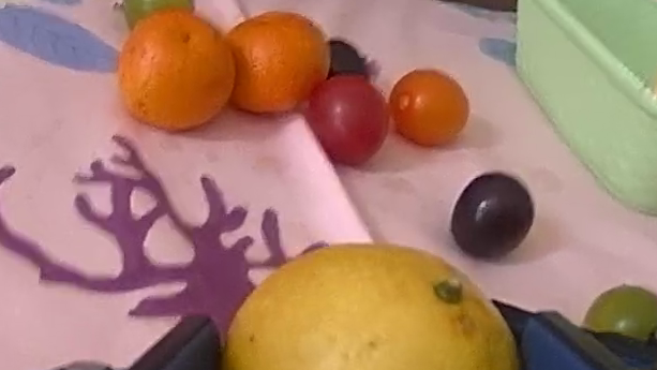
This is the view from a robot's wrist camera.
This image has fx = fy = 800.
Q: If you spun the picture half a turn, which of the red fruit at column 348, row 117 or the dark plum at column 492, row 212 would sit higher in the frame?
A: The dark plum
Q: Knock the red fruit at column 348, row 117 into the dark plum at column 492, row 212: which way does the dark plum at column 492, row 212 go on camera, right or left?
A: Right
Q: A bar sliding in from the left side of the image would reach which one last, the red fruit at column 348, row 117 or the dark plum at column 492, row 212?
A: The dark plum
